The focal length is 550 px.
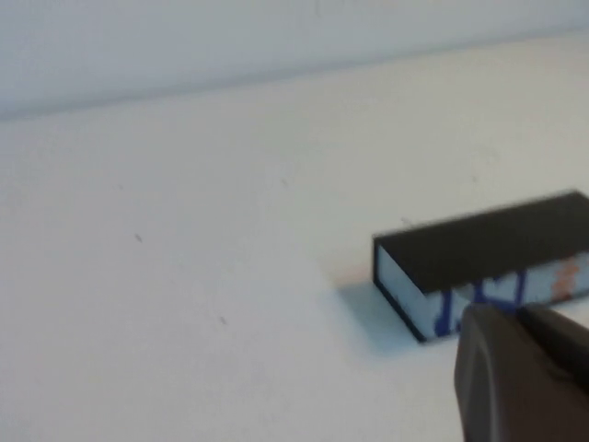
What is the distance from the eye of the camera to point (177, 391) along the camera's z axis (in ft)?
1.053

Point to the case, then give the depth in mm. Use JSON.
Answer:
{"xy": [488, 250], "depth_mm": 356}

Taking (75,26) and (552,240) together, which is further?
(75,26)

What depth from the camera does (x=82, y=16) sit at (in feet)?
1.970

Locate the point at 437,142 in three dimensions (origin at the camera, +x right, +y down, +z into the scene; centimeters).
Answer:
(14.7, -8.6, 55.8)

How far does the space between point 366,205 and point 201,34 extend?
326 mm

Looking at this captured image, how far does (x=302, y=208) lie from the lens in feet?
1.531

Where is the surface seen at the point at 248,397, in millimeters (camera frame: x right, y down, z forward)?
(-24, 96, 315)

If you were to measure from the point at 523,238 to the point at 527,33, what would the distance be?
57.5cm

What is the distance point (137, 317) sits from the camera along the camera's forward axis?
36.9cm

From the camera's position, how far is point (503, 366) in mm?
86

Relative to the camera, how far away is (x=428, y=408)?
299 millimetres

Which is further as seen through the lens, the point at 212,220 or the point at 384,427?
the point at 212,220

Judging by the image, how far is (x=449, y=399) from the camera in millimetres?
303

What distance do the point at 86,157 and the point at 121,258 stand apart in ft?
0.657

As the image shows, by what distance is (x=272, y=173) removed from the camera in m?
0.520

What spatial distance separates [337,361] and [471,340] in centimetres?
23.4

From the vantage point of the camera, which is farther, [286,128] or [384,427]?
[286,128]
